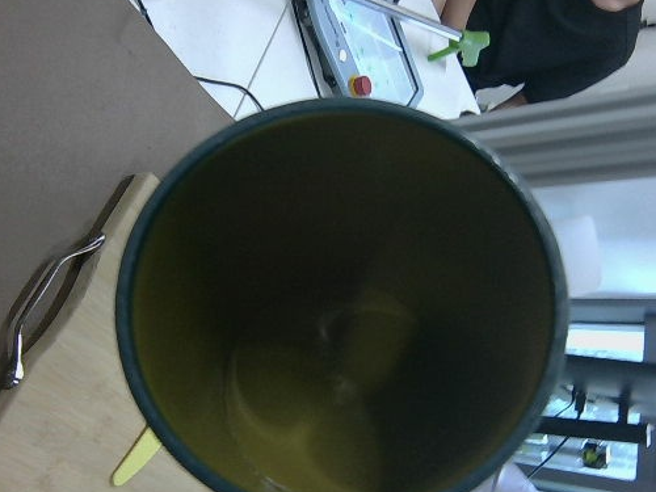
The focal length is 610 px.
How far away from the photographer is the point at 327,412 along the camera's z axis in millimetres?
175

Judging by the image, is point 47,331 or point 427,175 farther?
point 47,331

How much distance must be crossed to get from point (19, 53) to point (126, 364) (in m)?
0.367

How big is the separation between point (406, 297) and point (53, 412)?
309mm

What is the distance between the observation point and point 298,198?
0.142 m

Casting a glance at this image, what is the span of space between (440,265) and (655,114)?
0.321m

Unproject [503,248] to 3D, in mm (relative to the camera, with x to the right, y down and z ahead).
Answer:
(35, 1, 124)

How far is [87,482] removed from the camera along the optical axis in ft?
1.339

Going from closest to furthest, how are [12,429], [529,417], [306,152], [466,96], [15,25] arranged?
1. [529,417]
2. [306,152]
3. [12,429]
4. [15,25]
5. [466,96]

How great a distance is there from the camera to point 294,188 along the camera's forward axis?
0.452ft

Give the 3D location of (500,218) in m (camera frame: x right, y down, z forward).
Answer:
(0.034, -0.005, 0.121)

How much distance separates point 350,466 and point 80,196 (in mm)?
336

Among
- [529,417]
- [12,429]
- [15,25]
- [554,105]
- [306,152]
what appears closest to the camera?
[529,417]

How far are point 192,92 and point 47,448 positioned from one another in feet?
0.983

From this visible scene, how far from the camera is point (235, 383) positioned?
0.555 ft

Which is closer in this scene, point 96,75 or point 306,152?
point 306,152

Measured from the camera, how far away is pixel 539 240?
11.2 cm

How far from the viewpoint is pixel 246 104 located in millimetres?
739

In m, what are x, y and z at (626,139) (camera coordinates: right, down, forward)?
(0.202, -0.072, 0.416)

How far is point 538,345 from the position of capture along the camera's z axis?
0.116 metres

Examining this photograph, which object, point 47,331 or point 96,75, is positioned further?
point 96,75

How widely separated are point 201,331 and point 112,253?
0.308m

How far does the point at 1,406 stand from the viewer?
1.202ft
